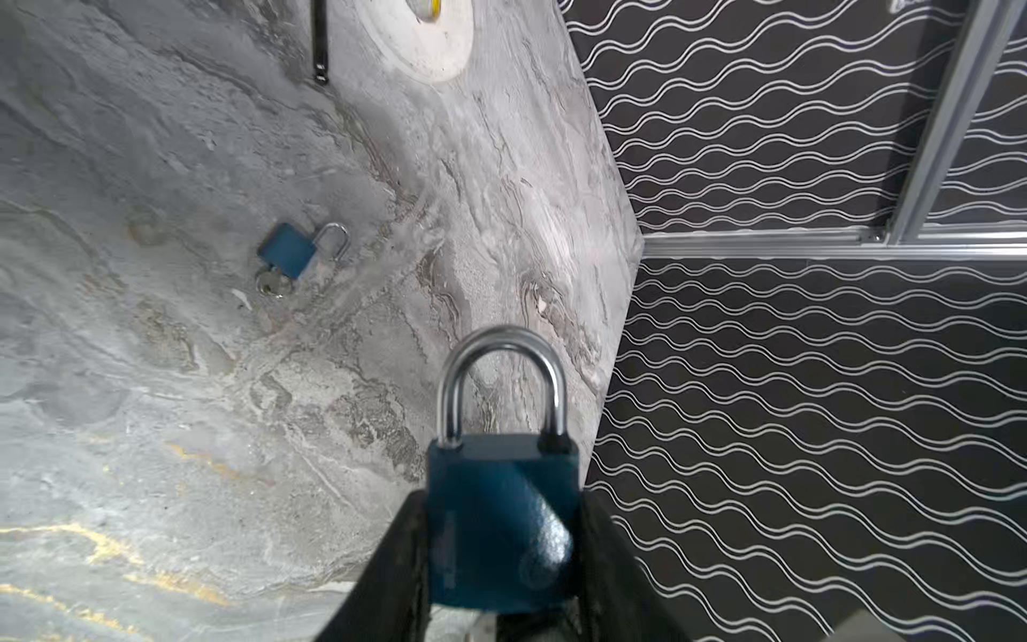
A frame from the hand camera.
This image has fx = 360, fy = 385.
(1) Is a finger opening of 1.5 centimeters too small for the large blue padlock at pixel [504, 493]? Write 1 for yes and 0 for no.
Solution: 1
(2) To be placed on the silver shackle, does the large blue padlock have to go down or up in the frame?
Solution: up
